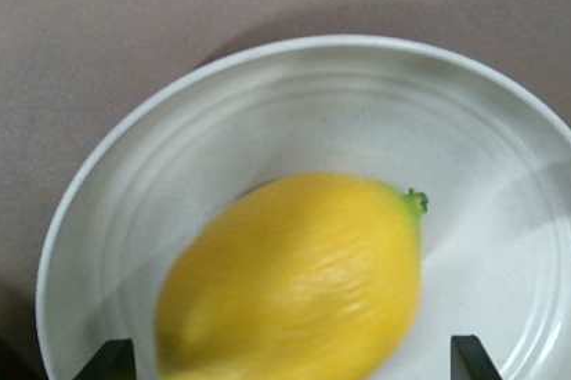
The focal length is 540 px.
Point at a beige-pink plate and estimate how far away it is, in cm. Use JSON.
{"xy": [506, 176], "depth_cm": 18.7}
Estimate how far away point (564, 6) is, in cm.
17.9
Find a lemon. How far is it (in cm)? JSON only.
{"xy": [293, 300], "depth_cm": 14.5}
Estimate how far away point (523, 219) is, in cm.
19.3
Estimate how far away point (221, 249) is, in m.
0.16
